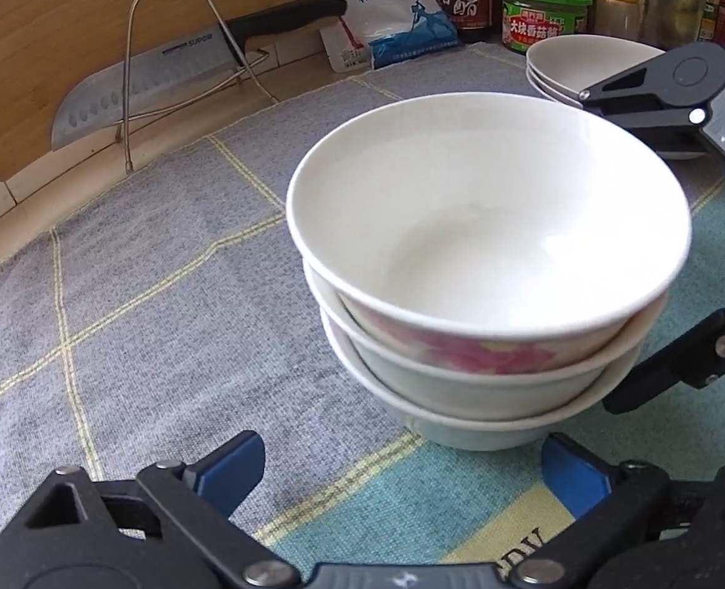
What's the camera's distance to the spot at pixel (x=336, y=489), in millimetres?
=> I'd say 160mm.
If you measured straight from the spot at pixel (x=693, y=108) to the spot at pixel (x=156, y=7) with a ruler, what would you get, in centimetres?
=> Estimated: 40.2cm.
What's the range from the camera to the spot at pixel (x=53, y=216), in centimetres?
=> It's roughly 33.9cm from the lens.
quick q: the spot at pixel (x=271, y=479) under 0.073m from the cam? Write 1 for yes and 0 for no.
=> 0
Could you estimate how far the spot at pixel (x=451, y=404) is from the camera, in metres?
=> Roughly 0.111m from the viewpoint.
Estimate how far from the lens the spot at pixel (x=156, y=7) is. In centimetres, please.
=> Somewhere near 32.0cm.
